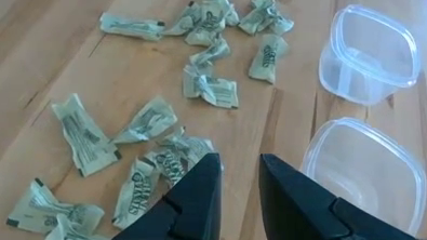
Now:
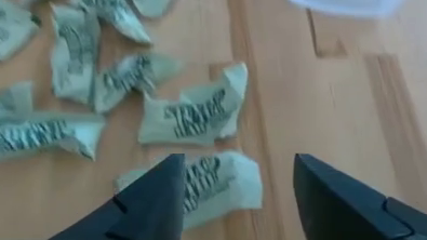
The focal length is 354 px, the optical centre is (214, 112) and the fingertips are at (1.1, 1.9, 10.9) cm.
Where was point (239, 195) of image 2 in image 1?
out of view
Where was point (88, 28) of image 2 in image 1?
[151, 178]
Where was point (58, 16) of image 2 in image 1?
[137, 166]
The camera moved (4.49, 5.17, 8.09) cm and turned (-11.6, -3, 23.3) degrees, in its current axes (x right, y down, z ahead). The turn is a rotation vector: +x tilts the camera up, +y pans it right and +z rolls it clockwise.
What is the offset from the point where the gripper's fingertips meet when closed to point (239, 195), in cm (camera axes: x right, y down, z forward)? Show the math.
Same point in image 1: out of view, so can't triangulate
Estimated depth: about 14.0 cm
Right of the camera = (x - centre x) * depth / focal length = (239 - 214) * 14.0 / 354 = 1.0 cm
Down from the camera = (y - centre y) * depth / focal length = (195 - 112) * 14.0 / 354 = 3.3 cm
From the fingertips = (right, down, depth) - fingertips = (1.0, 3.3, 14.0) - (1.1, 1.9, 10.9) = (-0.1, 1.4, 3.1) cm
Is that point where the fingertips would close? no
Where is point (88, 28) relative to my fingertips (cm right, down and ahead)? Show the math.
Same point in image 1: (151, 178)
Lens distortion: small
Without the rotation = (151, 178) rotated by (11.6, 3, -23.3) degrees = (187, 123)
Shift in x = 187 - 88 = 99 px
Pixels from centre = 187 - 214 = -27 px
Depth = (focal length * move right - pixels from centre * move ahead) / shift = (354 * 4.49 - (-27) * 8.09) / 99 = (1589.46 - (-218.43)) / 99 = 1807.89 / 99 = 18.3 cm
Right of the camera = (x - centre x) * depth / focal length = (88 - 214) * 18.3 / 354 = -6.5 cm
Down from the camera = (y - centre y) * depth / focal length = (28 - 112) * 18.3 / 354 = -4.3 cm
From the fingertips = (right, down, depth) - fingertips = (-6.5, -4.3, 18.3) - (1.1, 1.9, 10.9) = (-7.6, -6.2, 7.4) cm
Is that point where the fingertips would close? no
